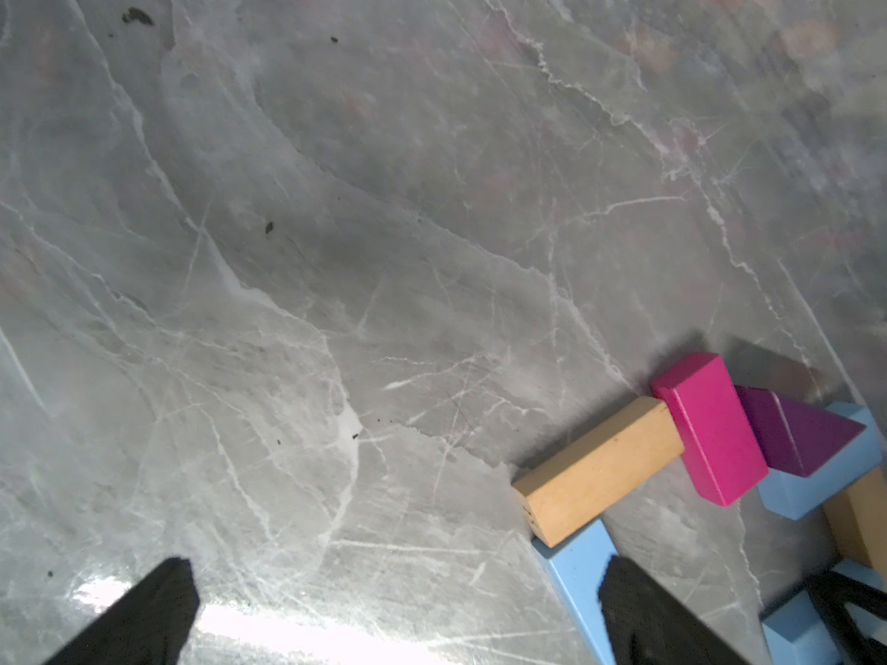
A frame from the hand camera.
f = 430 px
Using column numbers that increase to the right, is the column of the purple triangle the smaller number compared with the tan block at (631,444)?
Answer: no
Which side should I shove the purple triangle from, left or right, so it slides out of the frame across the closer side edge?
Answer: left
Split the photo with one vertical cut so the magenta block at (724,460) and the light blue block at (575,561) land in different parts: is the magenta block at (724,460) in the left or right part?
Answer: right
If the light blue block at (575,561) were moved halfway toward the magenta block at (724,460), would it then be left of the magenta block at (724,460) in the camera's view?
Answer: yes
Which side of the tan block at (631,444) do I put my fingers on to slide it farther from the gripper, right or left, in the camera view?
Answer: left
